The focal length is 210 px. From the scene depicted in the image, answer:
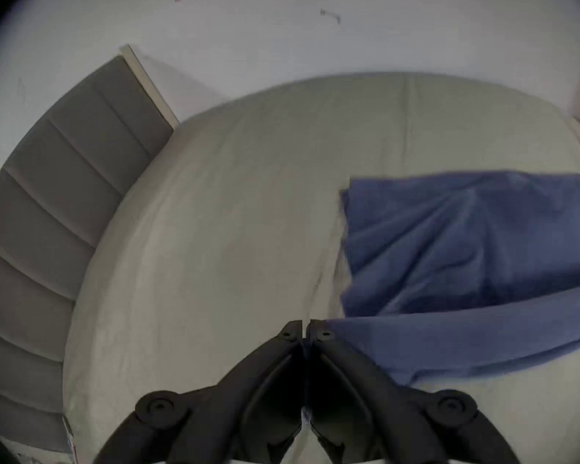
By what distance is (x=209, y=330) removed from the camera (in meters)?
0.17

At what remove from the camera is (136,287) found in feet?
0.76

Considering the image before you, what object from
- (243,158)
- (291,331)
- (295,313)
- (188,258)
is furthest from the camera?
(243,158)

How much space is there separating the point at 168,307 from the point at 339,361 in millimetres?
201

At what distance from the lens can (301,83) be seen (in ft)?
1.44

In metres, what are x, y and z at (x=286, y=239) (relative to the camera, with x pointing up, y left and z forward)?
(-0.007, 0.003, 0.193)

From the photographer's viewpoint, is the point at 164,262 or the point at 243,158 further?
the point at 243,158

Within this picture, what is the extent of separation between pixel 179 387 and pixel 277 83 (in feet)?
2.15

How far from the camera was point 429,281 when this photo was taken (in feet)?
0.43

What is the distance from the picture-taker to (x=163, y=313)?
0.634ft

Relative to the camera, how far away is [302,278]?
0.17 metres

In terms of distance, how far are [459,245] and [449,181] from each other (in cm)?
7.3

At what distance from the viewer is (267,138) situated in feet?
1.02

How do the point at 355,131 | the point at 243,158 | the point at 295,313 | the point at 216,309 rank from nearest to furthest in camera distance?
the point at 295,313
the point at 216,309
the point at 355,131
the point at 243,158

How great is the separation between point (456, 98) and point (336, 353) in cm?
44.1

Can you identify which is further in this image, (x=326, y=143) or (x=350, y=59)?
(x=350, y=59)

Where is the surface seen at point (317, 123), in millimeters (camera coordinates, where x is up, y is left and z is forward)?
(169, -41, 294)

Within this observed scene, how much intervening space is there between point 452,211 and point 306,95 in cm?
37.2

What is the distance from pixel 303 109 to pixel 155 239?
0.33 metres

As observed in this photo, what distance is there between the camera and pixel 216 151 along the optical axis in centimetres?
34.8

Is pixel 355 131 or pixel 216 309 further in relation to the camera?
pixel 355 131

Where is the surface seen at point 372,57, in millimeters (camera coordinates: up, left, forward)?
(428, -189, 365)

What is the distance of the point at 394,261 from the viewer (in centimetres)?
14.9
